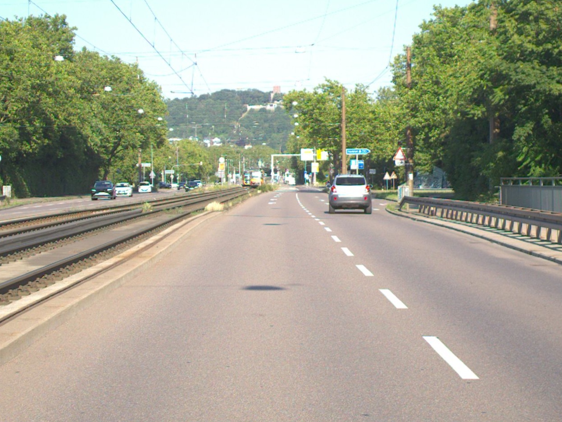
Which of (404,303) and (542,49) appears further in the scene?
(542,49)

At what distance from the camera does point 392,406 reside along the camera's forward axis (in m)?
10.1

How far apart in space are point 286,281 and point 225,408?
37.0 feet

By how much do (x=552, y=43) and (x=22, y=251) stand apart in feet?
122

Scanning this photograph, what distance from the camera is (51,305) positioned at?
50.7ft

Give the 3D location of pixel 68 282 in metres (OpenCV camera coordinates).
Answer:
(-2.58, 0.86, 18.74)

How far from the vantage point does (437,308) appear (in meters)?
17.2

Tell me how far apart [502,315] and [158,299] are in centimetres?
409

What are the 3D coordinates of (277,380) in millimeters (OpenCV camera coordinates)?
(-23, 1227, 11296)

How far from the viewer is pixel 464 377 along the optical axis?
11495mm

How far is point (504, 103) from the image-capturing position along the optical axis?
68.3m

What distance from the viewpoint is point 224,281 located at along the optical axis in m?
21.2

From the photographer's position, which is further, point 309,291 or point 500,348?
point 309,291

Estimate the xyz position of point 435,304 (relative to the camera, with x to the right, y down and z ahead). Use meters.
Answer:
(1.79, 1.06, 17.84)

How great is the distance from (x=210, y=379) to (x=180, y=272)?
461 inches

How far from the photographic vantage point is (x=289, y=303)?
58.0 ft

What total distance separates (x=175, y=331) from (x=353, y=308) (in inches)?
122

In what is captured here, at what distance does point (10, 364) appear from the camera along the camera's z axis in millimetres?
11727

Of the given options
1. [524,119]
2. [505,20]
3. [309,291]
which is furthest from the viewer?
[524,119]

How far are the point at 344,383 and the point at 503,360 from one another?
1892 millimetres

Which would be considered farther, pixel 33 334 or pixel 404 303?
pixel 404 303

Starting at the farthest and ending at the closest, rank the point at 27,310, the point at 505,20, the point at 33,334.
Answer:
the point at 505,20 → the point at 27,310 → the point at 33,334

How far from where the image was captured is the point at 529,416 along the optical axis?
9.73m
